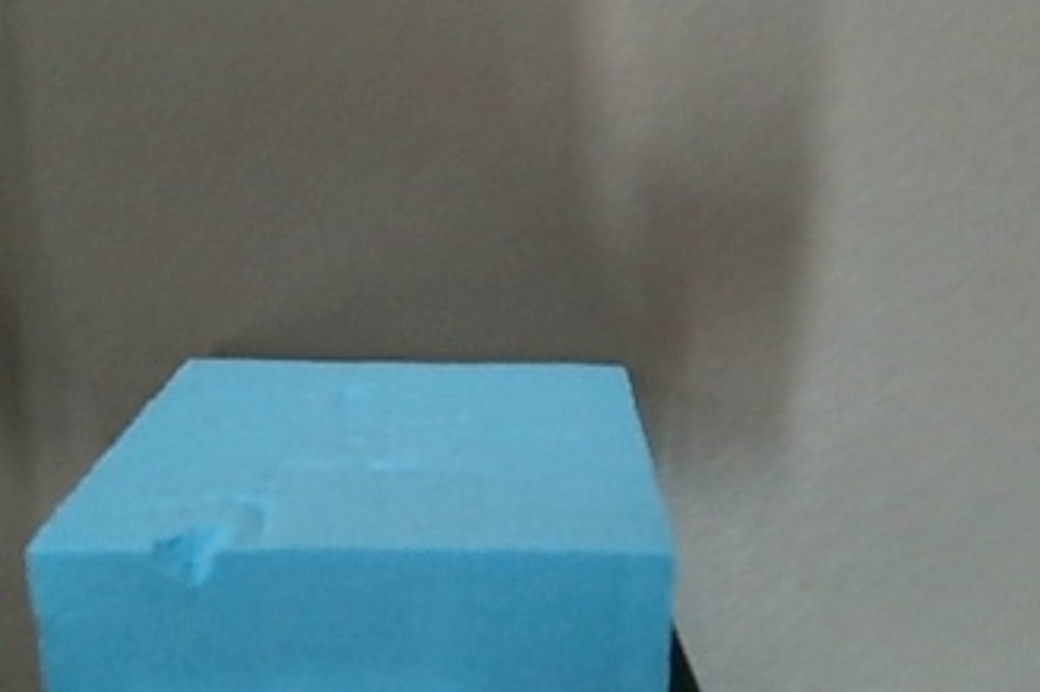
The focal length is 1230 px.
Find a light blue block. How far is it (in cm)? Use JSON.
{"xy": [352, 605], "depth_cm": 11.1}
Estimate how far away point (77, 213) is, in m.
0.167
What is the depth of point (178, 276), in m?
0.168
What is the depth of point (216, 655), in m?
0.113
